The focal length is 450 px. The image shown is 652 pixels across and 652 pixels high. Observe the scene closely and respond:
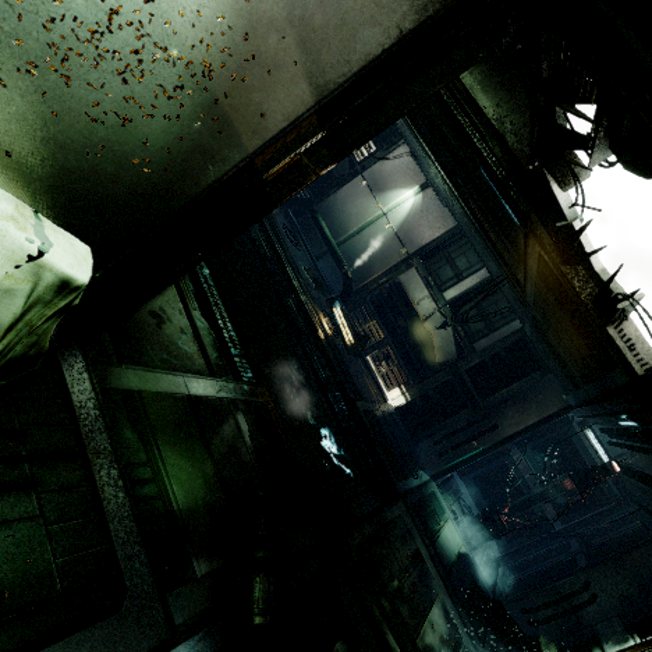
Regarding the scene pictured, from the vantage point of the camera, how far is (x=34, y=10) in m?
1.81

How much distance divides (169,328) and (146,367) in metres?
0.99

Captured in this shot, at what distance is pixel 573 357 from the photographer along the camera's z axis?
738 cm

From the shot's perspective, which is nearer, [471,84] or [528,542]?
[471,84]

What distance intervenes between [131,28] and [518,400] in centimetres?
1184

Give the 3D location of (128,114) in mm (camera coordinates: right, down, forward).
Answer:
(-892, -962, 2265)

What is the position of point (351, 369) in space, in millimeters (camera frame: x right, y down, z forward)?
(743, 1195, 11534)

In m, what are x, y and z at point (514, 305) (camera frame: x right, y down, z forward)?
(5.01, -0.49, 11.33)

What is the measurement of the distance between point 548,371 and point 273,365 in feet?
23.5

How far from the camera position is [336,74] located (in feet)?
8.23

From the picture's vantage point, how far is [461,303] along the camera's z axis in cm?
1282

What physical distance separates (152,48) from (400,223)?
12.6m

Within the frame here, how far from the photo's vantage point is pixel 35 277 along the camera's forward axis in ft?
6.42

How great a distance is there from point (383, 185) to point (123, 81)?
1336cm

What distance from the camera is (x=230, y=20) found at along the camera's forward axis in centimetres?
208

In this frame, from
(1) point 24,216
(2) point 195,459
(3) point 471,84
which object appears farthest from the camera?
(3) point 471,84

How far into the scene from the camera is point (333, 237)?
49.2 ft

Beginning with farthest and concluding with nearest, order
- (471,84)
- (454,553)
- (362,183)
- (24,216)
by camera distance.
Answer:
1. (362,183)
2. (454,553)
3. (471,84)
4. (24,216)

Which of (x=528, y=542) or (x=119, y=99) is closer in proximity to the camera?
(x=119, y=99)

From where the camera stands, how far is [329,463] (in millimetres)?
8834

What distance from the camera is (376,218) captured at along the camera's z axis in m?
14.5

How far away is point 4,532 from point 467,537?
1258 centimetres

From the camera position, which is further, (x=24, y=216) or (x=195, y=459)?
(x=195, y=459)
